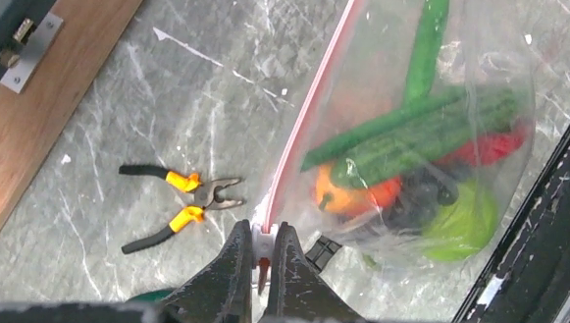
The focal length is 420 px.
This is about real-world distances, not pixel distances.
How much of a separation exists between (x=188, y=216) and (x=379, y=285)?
0.198 meters

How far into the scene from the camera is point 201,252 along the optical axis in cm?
43.0

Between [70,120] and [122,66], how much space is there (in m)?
0.086

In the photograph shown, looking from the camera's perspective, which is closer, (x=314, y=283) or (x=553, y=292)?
(x=314, y=283)

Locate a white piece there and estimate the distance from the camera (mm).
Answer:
[264,240], 125 mm

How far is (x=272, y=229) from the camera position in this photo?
0.433 feet

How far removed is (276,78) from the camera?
17.91 inches

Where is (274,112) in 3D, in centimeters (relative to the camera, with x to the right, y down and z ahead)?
(-1.1, -5.1, 44.7)

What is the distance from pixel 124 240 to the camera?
44.8 centimetres

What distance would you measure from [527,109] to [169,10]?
15.42 inches

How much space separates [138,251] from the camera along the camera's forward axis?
44.2 cm

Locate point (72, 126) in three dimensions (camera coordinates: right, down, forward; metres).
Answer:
(-0.244, -0.040, 0.488)

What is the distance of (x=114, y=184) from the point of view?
1.519 feet

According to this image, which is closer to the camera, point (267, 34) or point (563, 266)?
point (563, 266)

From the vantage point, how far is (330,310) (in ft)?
0.250

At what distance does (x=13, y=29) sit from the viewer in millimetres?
253

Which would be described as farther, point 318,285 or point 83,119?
point 83,119
